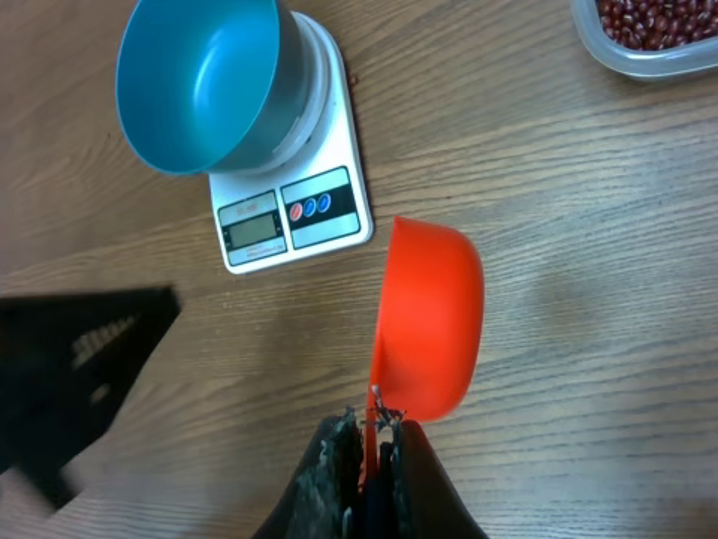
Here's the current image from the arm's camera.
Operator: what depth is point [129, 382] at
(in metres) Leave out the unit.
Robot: 0.247
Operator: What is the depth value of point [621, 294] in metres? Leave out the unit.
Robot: 0.309
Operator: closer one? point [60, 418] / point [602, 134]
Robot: point [60, 418]
